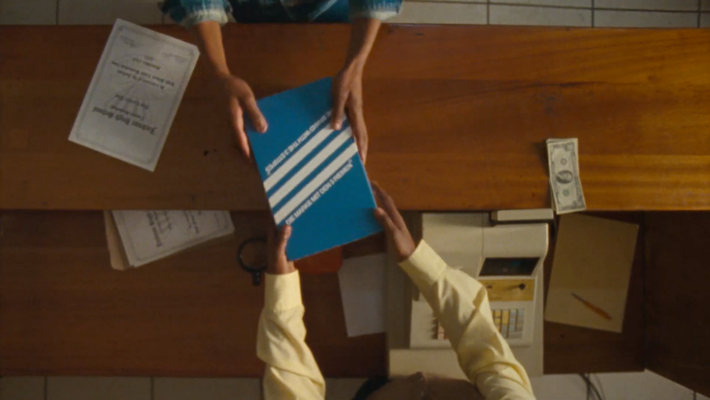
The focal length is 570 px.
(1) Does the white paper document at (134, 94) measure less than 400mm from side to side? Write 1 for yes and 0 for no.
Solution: 1
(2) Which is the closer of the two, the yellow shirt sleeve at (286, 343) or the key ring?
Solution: The yellow shirt sleeve.
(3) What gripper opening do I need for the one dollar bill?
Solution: Somewhere near 60mm.
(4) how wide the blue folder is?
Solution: About 187mm across.
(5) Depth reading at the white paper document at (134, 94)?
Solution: About 1182mm from the camera.
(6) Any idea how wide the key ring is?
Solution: Somewhere near 76mm.
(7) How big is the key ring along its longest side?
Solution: I make the key ring about 122mm.
